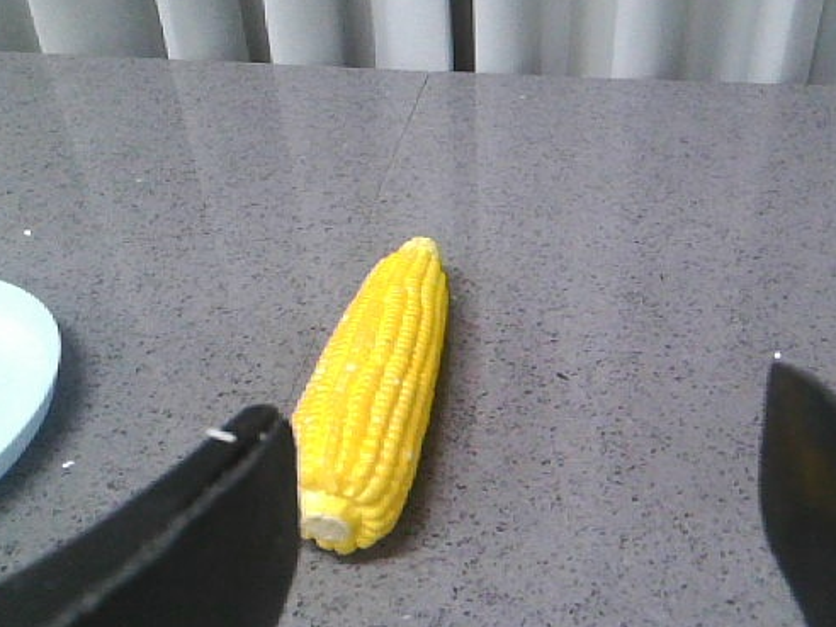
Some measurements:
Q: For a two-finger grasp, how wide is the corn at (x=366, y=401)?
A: 1.9 in
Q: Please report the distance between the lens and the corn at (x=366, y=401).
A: 12.4 in
